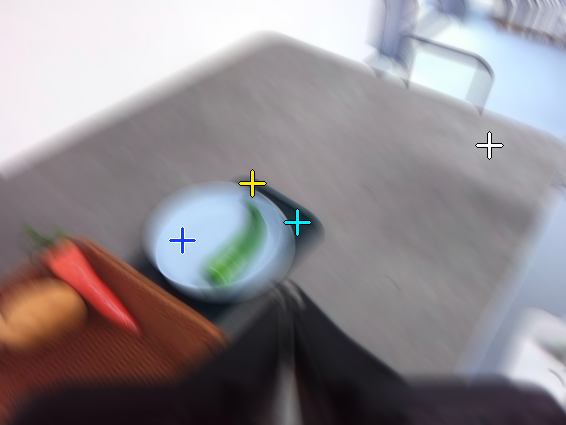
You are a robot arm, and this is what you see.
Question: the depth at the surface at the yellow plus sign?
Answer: 73.5 centimetres

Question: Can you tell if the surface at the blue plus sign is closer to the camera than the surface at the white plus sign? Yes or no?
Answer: yes

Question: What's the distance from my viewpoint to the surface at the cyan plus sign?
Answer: 67.5 centimetres

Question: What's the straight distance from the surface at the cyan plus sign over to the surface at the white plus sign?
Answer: 43.8 centimetres

